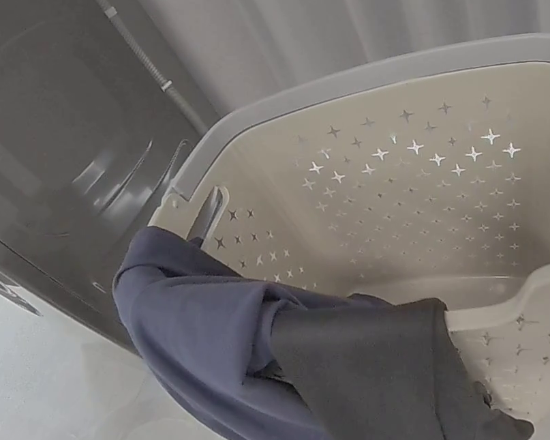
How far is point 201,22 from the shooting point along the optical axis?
693mm

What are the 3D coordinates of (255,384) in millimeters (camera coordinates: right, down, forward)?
(-14, 94, 193)

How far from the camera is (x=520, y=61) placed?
10.06 inches

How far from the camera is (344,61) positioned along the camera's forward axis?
67.2 cm

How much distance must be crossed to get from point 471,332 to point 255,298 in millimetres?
122

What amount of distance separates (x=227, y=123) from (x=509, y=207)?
34.1cm

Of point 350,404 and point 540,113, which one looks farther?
point 540,113

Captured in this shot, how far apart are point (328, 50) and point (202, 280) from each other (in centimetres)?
55.9

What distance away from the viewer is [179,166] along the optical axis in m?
0.64

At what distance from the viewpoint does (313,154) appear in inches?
16.20

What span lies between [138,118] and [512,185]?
55.1 centimetres

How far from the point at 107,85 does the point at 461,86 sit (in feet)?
1.62

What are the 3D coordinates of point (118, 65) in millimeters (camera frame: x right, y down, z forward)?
(-251, -249, 549)

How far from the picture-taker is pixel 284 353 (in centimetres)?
19.6

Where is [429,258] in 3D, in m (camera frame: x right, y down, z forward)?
(0.227, 0.052, 0.489)

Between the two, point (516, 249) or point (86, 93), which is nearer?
point (516, 249)

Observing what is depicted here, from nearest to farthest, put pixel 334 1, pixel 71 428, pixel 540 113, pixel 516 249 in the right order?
pixel 540 113 → pixel 516 249 → pixel 334 1 → pixel 71 428

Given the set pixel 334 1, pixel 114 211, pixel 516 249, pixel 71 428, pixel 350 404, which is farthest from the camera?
pixel 71 428

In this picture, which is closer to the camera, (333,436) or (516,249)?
(333,436)

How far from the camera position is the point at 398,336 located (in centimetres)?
16.3

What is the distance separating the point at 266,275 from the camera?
43.7 centimetres

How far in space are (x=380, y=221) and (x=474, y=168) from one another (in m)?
0.15

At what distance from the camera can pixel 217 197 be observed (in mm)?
391
